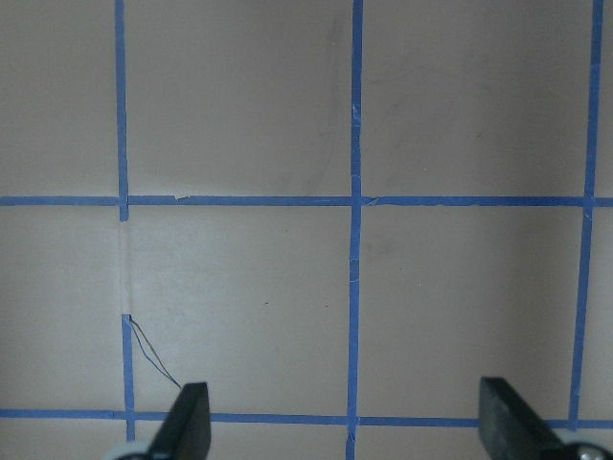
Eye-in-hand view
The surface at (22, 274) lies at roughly 48.4 centimetres from the camera.
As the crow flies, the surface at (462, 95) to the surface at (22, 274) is 50.4 centimetres.
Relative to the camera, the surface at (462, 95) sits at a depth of 45.0 centimetres.
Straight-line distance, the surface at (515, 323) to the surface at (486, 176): 15.9 centimetres.
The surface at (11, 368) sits 49.6 centimetres from the camera.
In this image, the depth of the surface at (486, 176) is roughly 45.7 centimetres.
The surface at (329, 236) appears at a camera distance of 46.9 centimetres.
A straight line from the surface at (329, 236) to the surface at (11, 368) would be 38.5 centimetres long.
